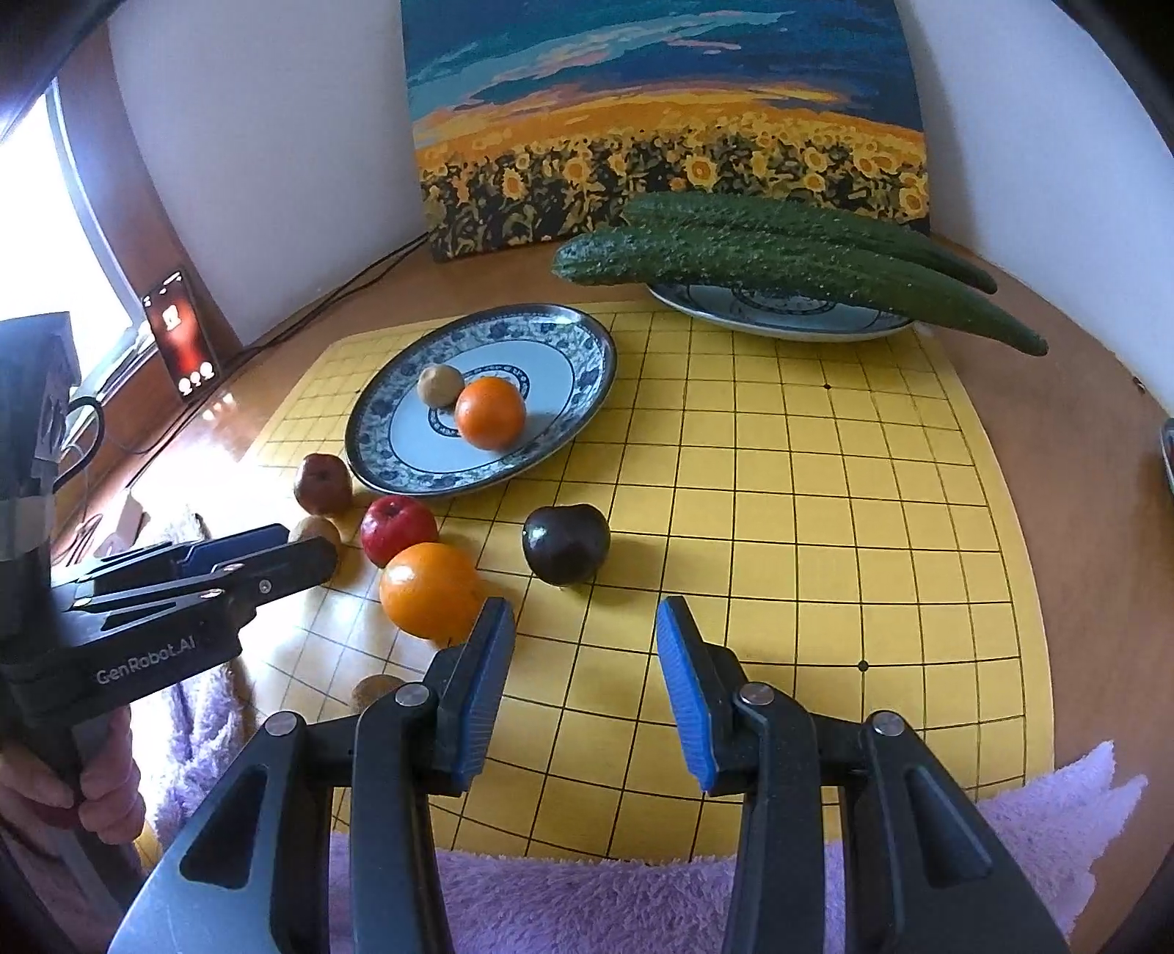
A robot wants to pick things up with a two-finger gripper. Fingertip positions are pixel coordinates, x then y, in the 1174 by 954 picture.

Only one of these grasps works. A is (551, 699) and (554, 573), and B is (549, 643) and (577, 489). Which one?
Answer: B

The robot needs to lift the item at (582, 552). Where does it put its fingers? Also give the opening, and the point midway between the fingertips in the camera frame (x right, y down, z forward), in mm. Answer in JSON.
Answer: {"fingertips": [[505, 549], [649, 567]], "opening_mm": 54, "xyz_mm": [-5, 23, 156]}

